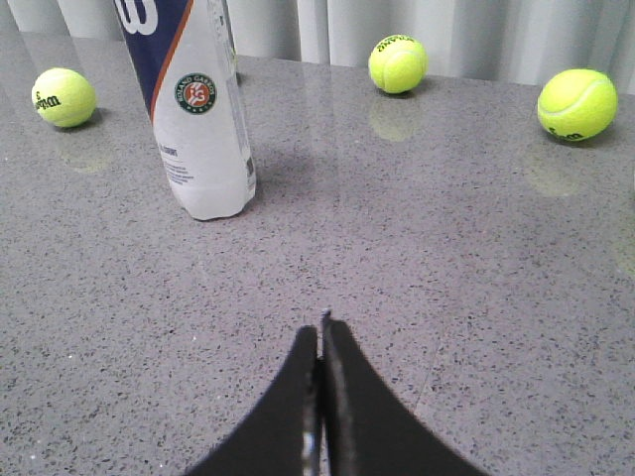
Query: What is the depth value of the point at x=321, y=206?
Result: 43.0 centimeters.
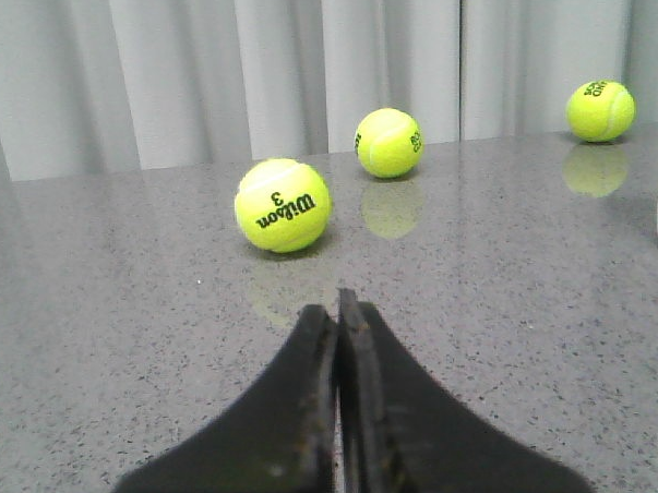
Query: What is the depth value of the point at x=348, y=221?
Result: 44.2 centimeters.
